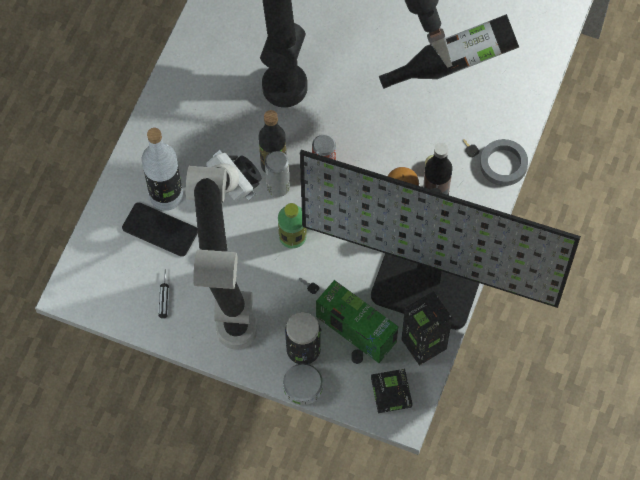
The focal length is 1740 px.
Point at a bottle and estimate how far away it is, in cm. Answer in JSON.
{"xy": [438, 170], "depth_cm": 379.0}
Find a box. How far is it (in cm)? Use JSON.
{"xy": [356, 321], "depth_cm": 372.1}
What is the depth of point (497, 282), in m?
3.711
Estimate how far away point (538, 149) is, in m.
4.809
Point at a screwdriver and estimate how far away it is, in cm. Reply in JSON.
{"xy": [163, 299], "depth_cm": 382.6}
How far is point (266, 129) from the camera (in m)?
3.804
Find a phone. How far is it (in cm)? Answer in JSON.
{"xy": [160, 229], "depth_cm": 390.8}
